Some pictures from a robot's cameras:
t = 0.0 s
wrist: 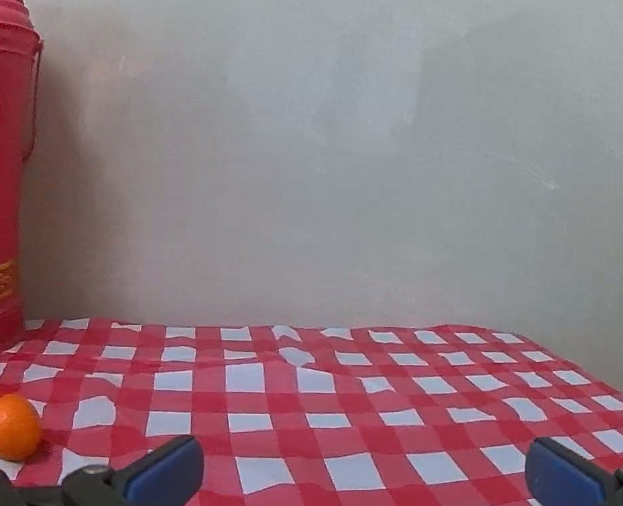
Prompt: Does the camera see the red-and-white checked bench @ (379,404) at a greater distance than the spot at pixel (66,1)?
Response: no

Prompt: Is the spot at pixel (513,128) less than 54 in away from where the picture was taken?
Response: yes

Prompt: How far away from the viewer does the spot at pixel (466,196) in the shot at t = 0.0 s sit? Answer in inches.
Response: 22.3

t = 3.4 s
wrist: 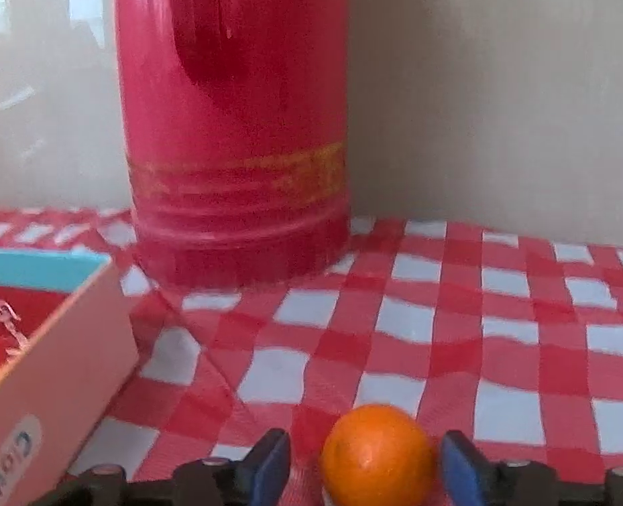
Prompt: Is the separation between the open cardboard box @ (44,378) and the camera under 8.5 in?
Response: yes

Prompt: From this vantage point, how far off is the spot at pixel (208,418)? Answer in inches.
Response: 7.8

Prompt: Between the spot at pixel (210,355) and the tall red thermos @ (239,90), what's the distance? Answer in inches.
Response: 5.2

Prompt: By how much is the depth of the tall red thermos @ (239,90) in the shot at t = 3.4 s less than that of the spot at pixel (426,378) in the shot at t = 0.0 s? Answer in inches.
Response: 7.0

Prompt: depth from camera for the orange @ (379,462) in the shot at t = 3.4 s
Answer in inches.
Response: 5.4

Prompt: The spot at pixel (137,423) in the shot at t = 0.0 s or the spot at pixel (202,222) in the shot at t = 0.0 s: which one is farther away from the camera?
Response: spot at pixel (202,222) in the shot at t = 0.0 s

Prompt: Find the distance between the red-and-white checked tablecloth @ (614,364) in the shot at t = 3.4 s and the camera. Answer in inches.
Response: 8.2

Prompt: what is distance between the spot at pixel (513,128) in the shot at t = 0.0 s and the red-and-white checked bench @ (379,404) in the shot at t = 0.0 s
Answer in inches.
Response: 15.4

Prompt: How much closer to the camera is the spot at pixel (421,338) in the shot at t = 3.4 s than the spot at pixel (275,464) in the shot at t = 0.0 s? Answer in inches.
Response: 1.4

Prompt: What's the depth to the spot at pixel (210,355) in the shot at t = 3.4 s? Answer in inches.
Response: 9.2

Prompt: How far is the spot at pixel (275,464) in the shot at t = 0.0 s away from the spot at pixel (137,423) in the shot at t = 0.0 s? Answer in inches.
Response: 3.8

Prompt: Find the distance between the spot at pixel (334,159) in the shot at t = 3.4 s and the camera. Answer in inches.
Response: 11.6

